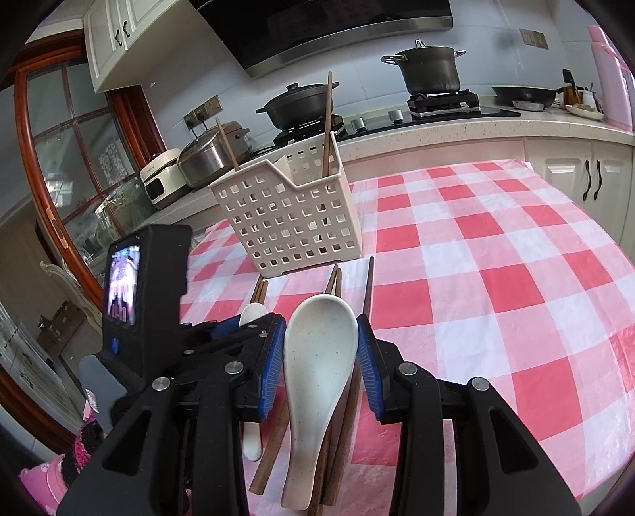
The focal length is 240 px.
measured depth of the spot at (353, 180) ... 21.5 in
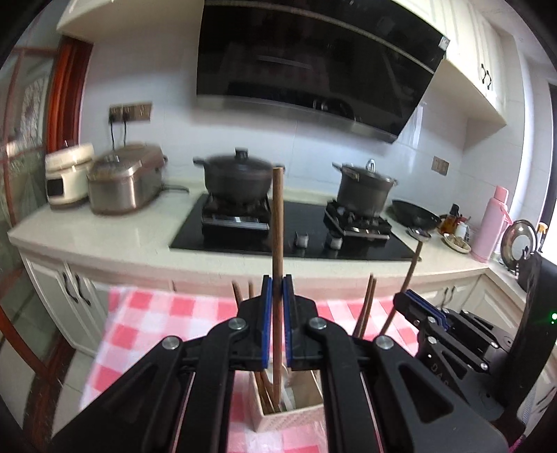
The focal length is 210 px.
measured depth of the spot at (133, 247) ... 18.1 in
